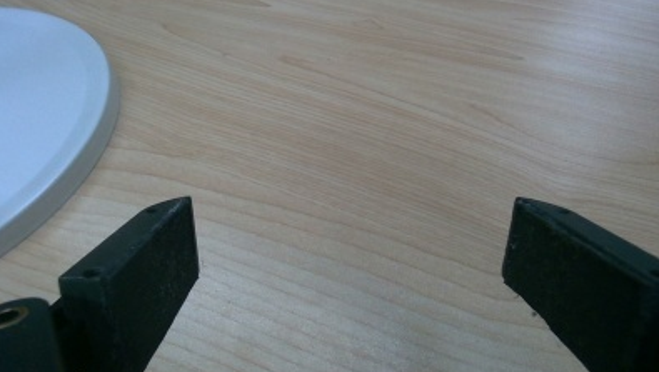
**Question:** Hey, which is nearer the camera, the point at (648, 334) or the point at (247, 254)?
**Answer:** the point at (648, 334)

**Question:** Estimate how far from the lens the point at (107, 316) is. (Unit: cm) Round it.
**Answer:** roughly 6 cm

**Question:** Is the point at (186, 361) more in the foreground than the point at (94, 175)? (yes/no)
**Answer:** yes

